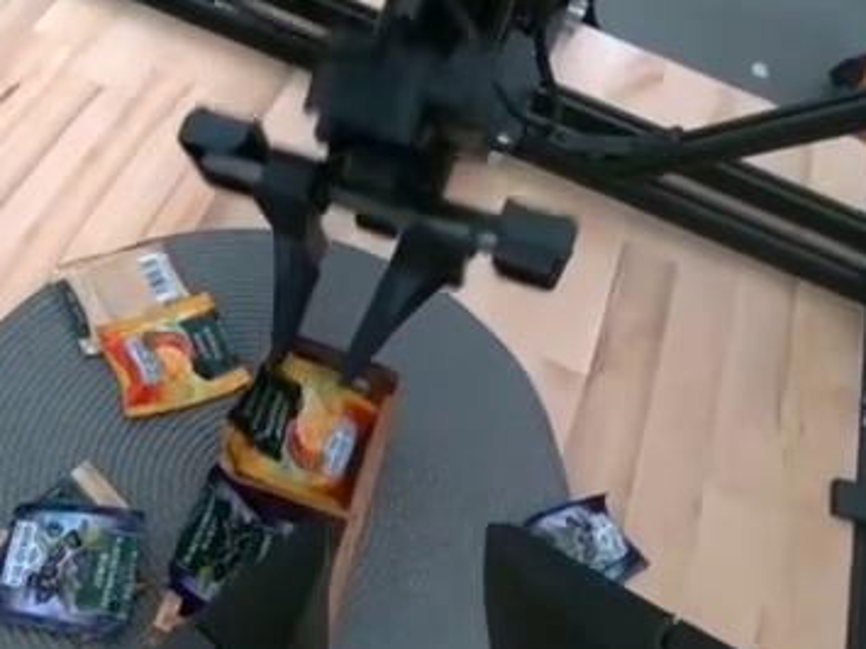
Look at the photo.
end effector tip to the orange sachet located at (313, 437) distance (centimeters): 31.4
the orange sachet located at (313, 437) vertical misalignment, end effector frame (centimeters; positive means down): 9.4
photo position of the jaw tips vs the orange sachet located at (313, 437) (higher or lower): lower
